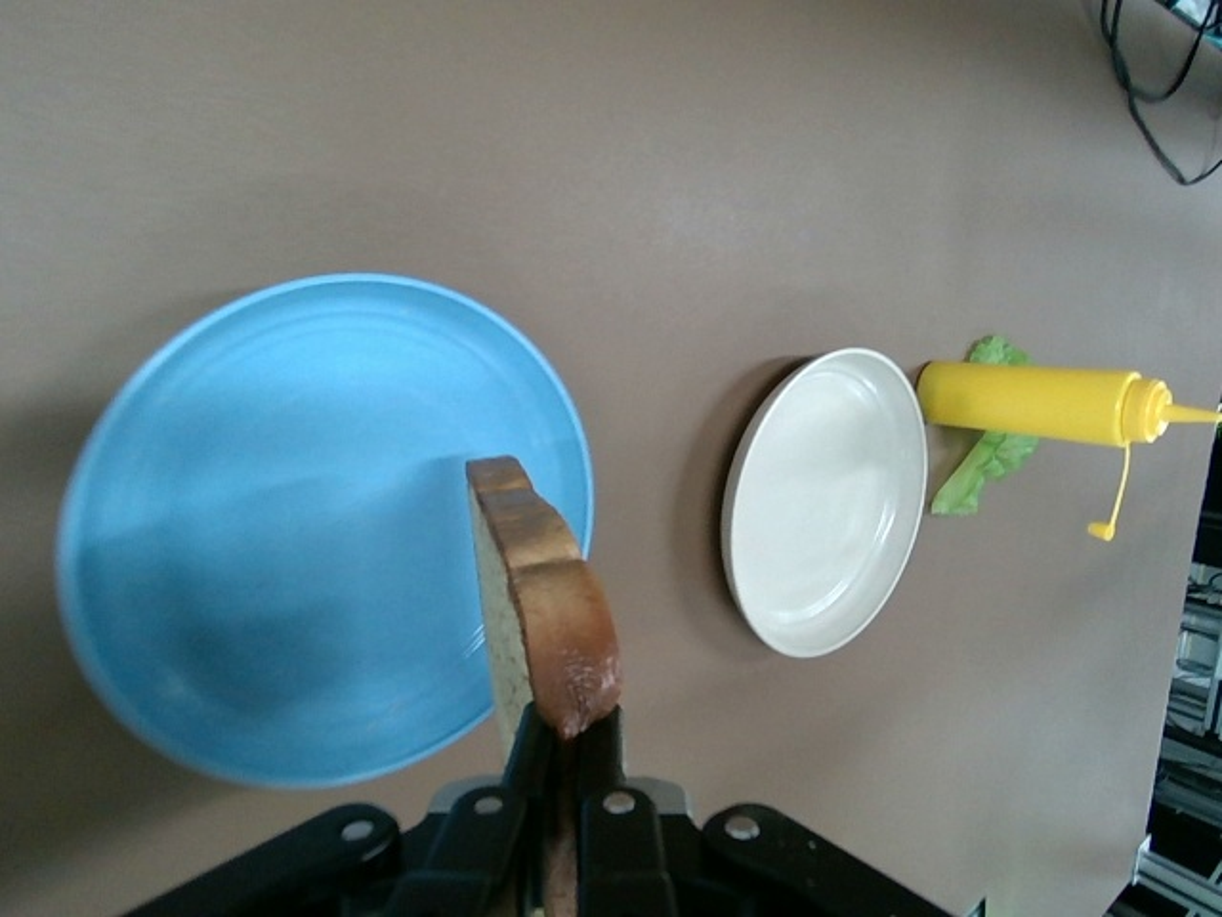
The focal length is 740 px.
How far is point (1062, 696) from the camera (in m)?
0.89
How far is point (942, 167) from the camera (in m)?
0.54
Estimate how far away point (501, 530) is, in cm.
17.7
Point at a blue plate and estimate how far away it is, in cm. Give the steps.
Location: (270, 587)
Endpoints: (178, 759), (456, 295)
Size in pixels = √((456 − 178)² + (759 − 295)²) = 541 px
Actual size ≈ 19.7 cm
Distance = focal length × actual size / size in pixels = 740 × 19.7 / 541 = 26.9 cm
